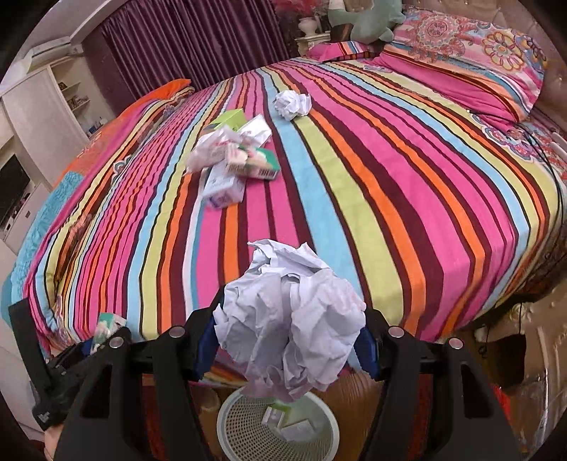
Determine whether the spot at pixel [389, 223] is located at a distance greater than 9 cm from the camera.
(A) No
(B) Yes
(B)

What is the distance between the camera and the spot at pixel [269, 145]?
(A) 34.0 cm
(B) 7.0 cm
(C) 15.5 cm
(A)

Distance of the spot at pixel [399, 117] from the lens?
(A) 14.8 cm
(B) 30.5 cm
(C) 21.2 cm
(B)

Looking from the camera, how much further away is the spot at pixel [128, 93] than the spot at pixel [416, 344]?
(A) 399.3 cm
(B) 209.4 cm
(B)

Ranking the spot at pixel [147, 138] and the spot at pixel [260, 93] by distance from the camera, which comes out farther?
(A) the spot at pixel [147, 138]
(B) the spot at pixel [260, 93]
(A)

